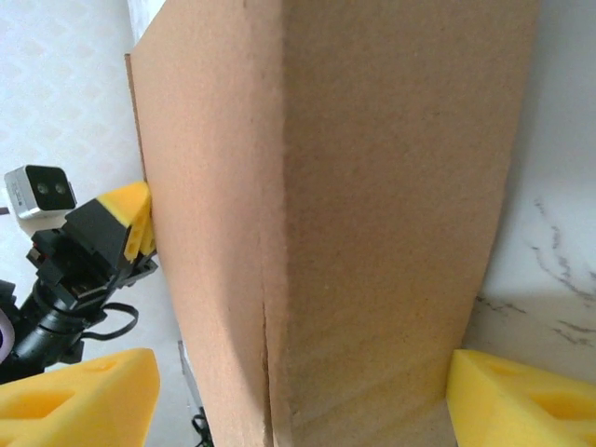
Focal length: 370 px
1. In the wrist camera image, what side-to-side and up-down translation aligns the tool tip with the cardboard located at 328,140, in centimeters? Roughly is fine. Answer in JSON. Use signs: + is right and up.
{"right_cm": 0, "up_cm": 6}
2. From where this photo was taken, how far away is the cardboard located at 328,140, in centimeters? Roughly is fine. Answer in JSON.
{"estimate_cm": 5}
